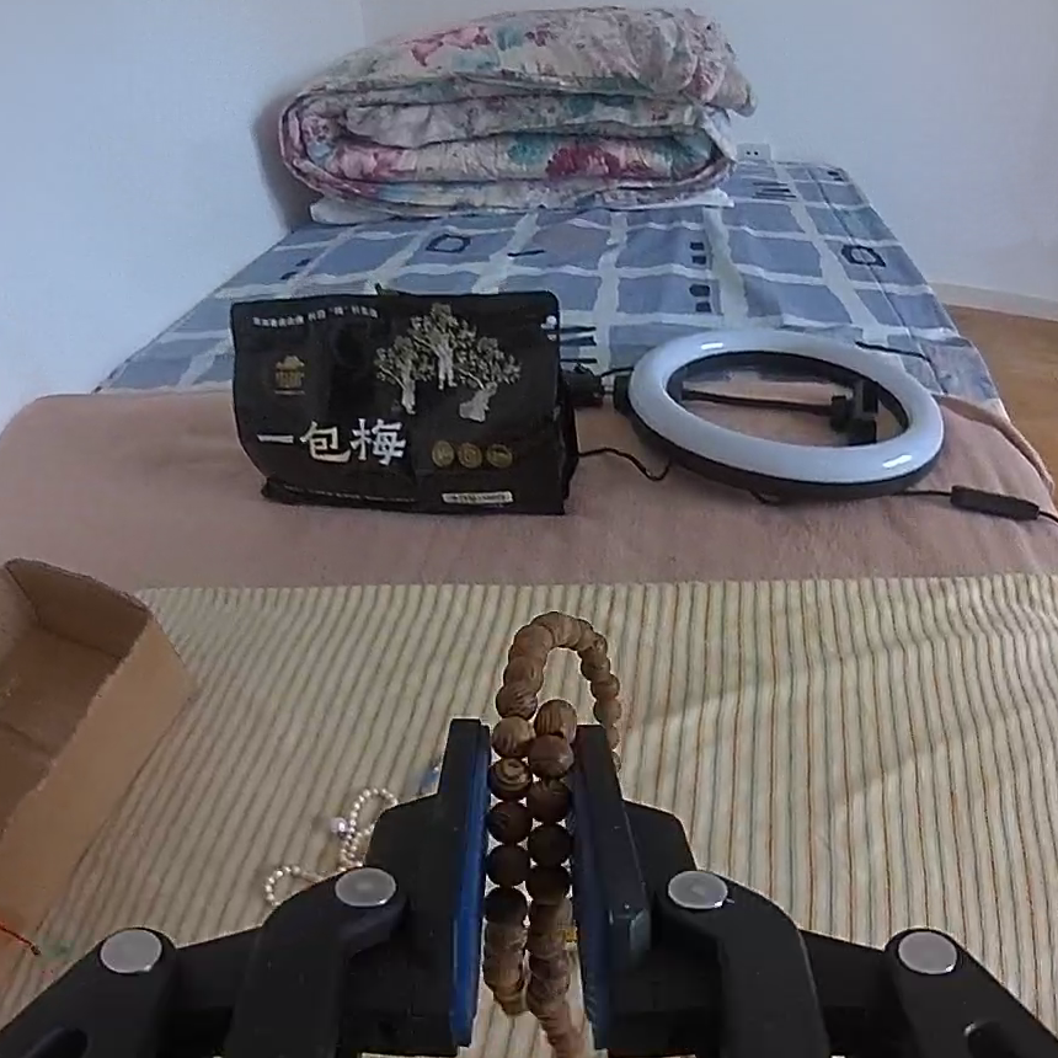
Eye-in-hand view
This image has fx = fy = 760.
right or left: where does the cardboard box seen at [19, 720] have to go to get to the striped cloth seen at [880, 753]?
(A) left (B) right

B

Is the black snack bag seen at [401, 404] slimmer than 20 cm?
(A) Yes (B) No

A

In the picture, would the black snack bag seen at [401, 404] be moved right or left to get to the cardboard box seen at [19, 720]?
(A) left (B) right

A

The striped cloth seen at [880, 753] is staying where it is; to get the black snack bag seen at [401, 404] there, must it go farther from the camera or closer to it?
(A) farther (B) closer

B

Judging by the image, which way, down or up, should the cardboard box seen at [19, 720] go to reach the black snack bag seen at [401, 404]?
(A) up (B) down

A

